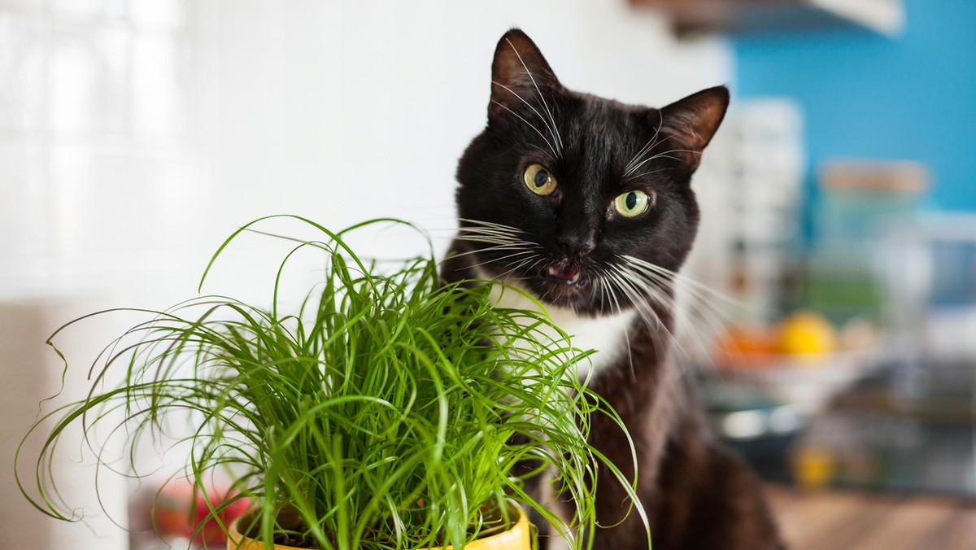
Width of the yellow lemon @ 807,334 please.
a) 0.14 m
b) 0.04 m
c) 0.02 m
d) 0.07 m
d)
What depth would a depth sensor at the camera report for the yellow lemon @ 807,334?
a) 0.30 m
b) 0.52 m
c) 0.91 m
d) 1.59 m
d)
